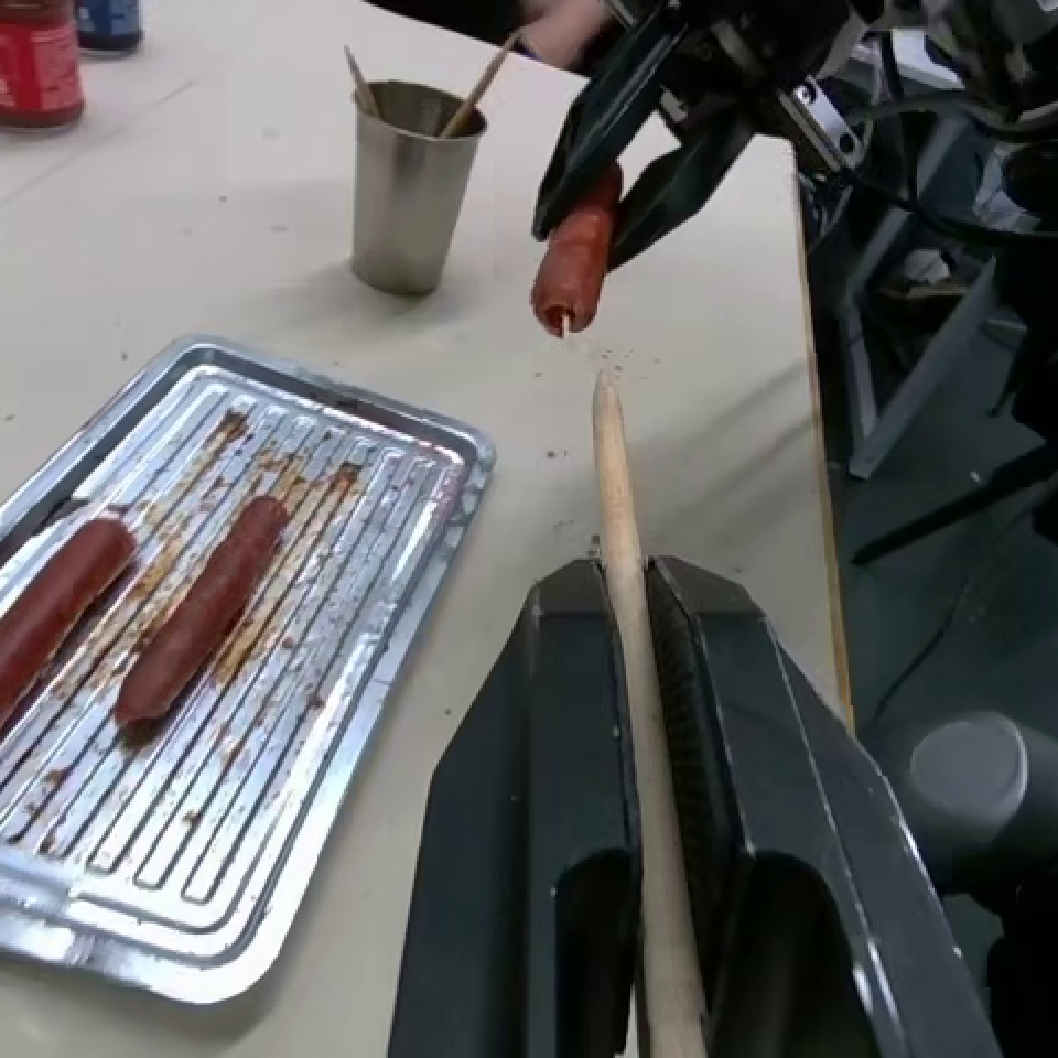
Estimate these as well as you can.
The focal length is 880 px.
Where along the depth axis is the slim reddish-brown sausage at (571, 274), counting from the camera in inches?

8.5 inches

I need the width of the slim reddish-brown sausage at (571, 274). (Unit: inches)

0.6 inches

